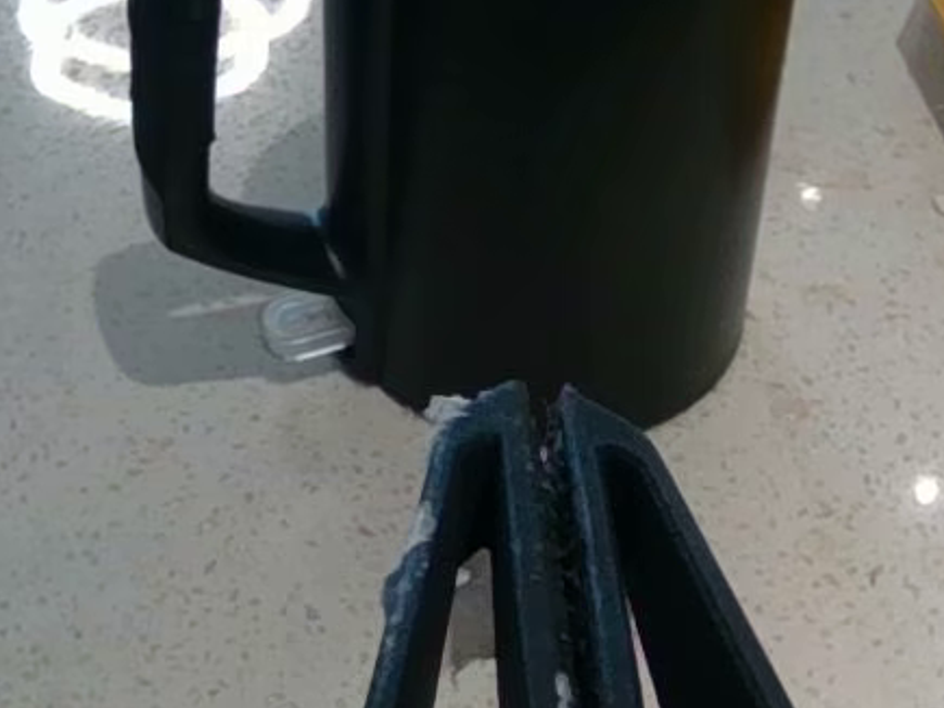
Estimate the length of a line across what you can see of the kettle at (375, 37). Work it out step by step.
Actual span ≈ 16.7 cm
Edges: (130, 19), (781, 69)
Apparent span = √((781 − 130)² + (69 − 19)²) = 653 px
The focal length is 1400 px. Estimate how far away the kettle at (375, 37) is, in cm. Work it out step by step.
Distance from the camera = focal length × actual span ÷ apparent span = 1400 × 16.7 ÷ 653 = 35.8 cm
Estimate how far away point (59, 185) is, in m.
0.514
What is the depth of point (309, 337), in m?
0.457
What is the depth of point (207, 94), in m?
0.356
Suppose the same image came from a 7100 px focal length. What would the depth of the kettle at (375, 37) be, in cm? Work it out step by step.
Distance from the camera = focal length × actual span ÷ apparent span = 7100 × 16.7 ÷ 653 = 181.6 cm
